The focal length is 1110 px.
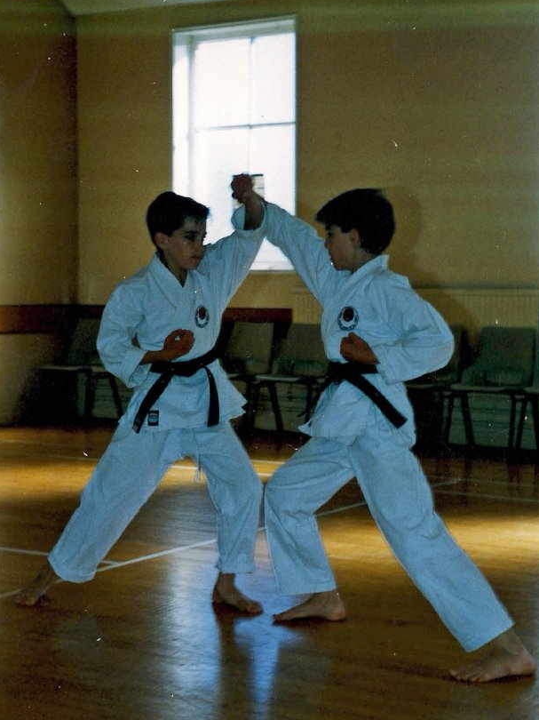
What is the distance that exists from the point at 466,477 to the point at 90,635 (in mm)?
3358

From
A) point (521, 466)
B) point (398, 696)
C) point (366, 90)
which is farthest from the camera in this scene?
point (366, 90)

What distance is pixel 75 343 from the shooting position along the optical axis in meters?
8.67

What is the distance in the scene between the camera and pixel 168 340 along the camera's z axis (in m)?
2.89

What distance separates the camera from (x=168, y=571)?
3532 millimetres

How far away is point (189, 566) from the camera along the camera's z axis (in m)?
3.59

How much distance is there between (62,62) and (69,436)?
318 cm

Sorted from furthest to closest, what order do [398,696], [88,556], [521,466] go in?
[521,466] > [88,556] > [398,696]

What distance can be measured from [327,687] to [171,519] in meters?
2.16

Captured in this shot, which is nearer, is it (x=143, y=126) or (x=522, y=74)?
(x=522, y=74)

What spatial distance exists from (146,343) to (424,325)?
0.87 m

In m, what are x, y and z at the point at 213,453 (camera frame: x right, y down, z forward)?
(-0.15, 0.26, 3.05)

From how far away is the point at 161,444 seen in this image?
3.01 metres

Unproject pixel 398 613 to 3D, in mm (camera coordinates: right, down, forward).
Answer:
(354, 697, 3048)

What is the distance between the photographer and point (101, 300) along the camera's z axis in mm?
9088

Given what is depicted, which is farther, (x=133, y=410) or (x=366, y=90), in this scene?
(x=366, y=90)

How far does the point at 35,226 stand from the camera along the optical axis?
8752mm

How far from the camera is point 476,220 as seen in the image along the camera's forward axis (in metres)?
7.46

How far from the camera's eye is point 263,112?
27.6 feet

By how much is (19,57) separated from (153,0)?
1124 mm

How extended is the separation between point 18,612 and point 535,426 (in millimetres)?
4406

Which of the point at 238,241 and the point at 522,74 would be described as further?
the point at 522,74

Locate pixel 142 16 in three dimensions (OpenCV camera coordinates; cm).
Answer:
(-100, -271, 874)
